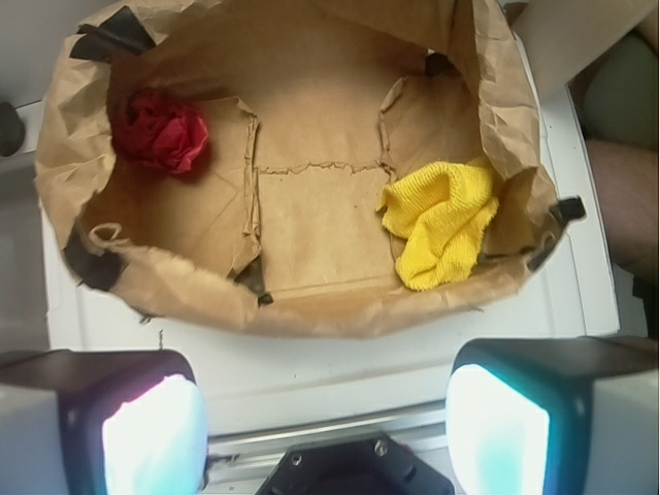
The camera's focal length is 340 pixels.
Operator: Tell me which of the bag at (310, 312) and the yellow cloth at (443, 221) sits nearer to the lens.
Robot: The bag.
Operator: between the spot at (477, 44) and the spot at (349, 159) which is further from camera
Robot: The spot at (349, 159).
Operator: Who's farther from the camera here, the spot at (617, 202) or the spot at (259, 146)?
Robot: The spot at (617, 202).
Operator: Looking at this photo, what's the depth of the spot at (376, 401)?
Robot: 0.244 metres.
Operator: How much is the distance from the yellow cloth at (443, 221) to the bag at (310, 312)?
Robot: 0.124 metres.
